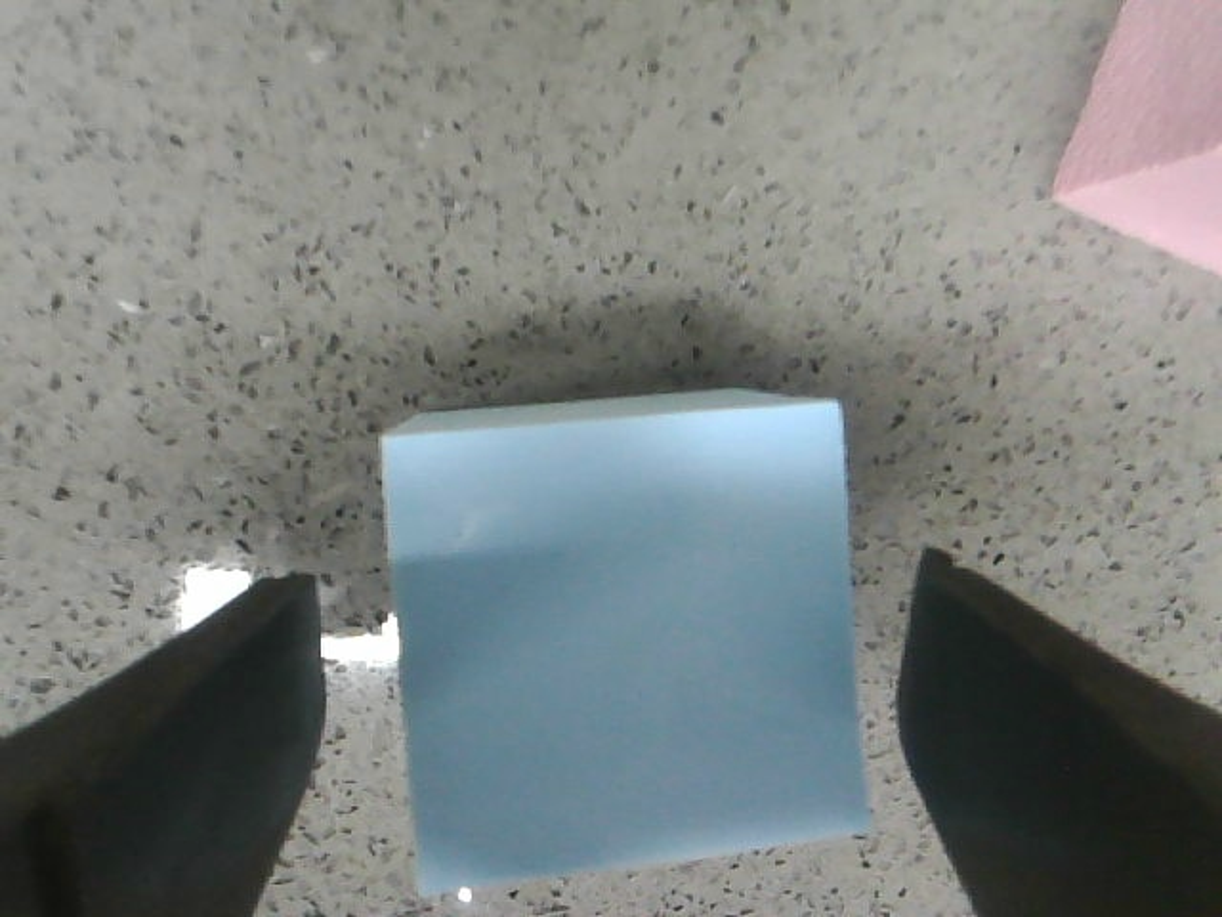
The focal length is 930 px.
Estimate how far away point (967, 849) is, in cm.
9.2
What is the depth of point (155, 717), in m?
0.072
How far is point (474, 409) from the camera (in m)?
0.172
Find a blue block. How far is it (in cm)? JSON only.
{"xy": [621, 568], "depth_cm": 12.3}
